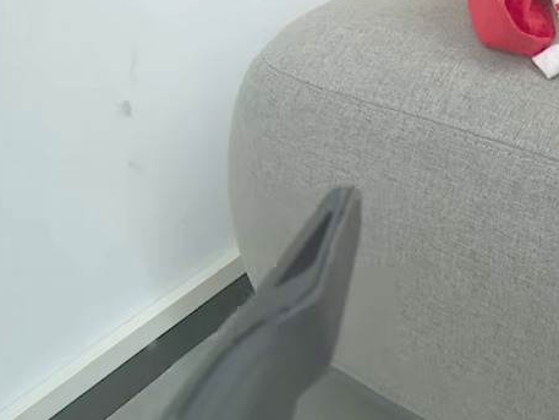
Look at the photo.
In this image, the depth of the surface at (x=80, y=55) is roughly 18.5 inches.
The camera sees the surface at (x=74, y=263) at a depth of 20.6 inches.
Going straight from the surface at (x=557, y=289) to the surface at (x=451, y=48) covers 5.9 inches.
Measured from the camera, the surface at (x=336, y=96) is 13.8 inches away.
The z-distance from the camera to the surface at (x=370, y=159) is 13.1 inches.
